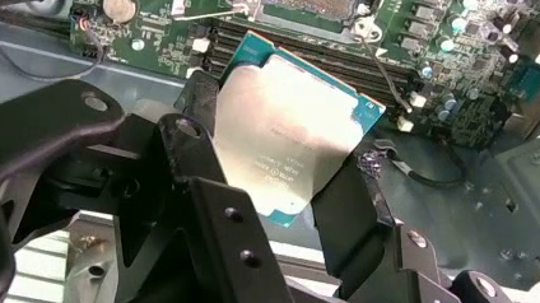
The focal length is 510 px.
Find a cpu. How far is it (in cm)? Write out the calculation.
Pixel: (289, 122)
Opposite edges: (216, 99), (338, 168)
Size in the image = √((338 − 216)² + (168 − 99)²) = 140 px
Real size ≈ 4.0 cm
Depth = focal length × real size / size in the image = 510 × 4.0 / 140 = 14.6 cm
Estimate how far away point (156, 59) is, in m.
0.337
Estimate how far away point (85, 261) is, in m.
0.450
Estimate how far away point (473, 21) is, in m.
0.315
